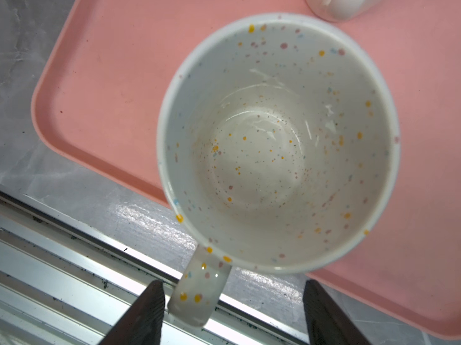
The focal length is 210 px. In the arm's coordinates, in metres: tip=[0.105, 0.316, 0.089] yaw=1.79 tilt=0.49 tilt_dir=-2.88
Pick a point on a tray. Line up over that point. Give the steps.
Tray: pixel (454, 45)
Spot straight below the gripper: (237, 239)
Gap right in the image ~ 0.181 m
Gap up in the image ~ 0.149 m
Image right, in the arm's axes = (cos(yaw), sin(yaw)) = (cos(1.79), sin(1.79)) = (-0.217, 0.976)
Image up, in the arm's axes = (-sin(yaw), cos(yaw)) = (-0.976, -0.217)
Move = gap right * image right + gap up * image up = 0.181 * (-0.217, 0.976) + 0.149 * (-0.976, -0.217) = (-0.185, 0.144) m
New position = tip + move = (0.105, 0.316) + (-0.185, 0.144) = (-0.080, 0.460) m
Distance to move = sqrt((-0.185)**2 + 0.144**2) = 0.234 m
Lined up before moving (within 0.02 m)? 0.234 >= 0.02, so no
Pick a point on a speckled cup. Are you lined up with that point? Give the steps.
Speckled cup: pixel (279, 129)
Spot straight below the gripper: (237, 239)
Gap right in the image ~ 0.033 m
Gap up in the image ~ 0.082 m
Image right, in the arm's axes = (cos(yaw), sin(yaw)) = (cos(1.79), sin(1.79)) = (-0.217, 0.976)
Image up, in the arm's axes = (-sin(yaw), cos(yaw)) = (-0.976, -0.217)
Move = gap right * image right + gap up * image up = 0.033 * (-0.217, 0.976) + 0.082 * (-0.976, -0.217) = (-0.087, 0.014) m
New position = tip + move = (0.105, 0.316) + (-0.087, 0.014) = (0.018, 0.330) m
Distance to move = sqrt((-0.087)**2 + 0.014**2) = 0.088 m
Lined up (within 0.02 m)? 0.088 >= 0.02, so no
